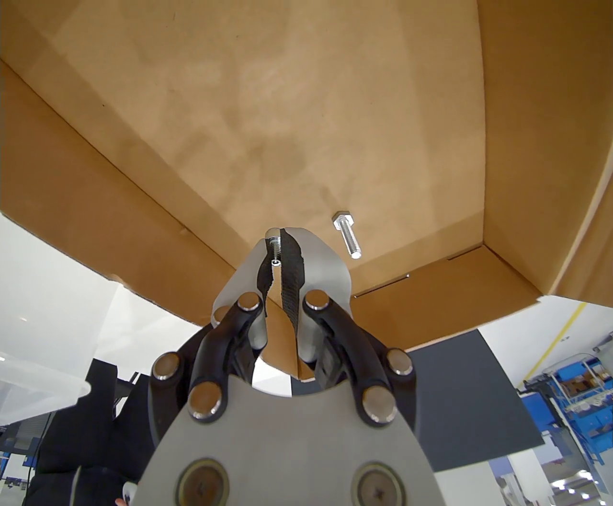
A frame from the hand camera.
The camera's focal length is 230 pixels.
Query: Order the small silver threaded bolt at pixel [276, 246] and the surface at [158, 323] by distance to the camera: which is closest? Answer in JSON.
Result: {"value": "small silver threaded bolt at pixel [276, 246]"}
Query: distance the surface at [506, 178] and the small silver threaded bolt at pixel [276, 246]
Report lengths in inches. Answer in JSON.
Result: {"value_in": 6}
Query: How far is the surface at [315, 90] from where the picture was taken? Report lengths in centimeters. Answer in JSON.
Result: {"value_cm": 12}
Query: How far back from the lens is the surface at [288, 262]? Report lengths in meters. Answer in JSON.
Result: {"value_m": 0.12}
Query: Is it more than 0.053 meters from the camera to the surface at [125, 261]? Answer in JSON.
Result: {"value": true}
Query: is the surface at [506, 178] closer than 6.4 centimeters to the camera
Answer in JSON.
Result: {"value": false}
